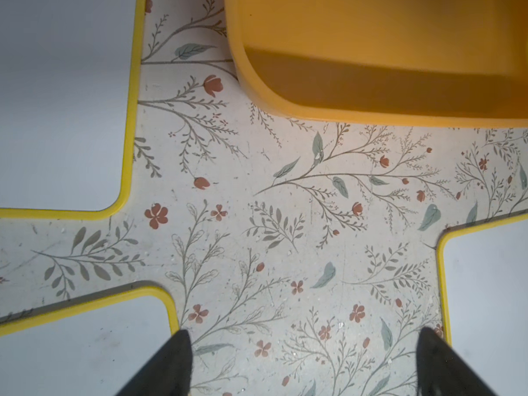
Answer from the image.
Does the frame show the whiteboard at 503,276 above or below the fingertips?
Above
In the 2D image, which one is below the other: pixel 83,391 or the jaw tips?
Pixel 83,391
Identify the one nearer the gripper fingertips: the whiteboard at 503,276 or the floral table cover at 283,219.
The floral table cover
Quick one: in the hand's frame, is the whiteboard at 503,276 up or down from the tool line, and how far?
Down: 16.7 cm
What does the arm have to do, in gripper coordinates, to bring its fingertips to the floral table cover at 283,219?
Left: 1.6 cm, down: 5.9 cm and forward: 15.1 cm
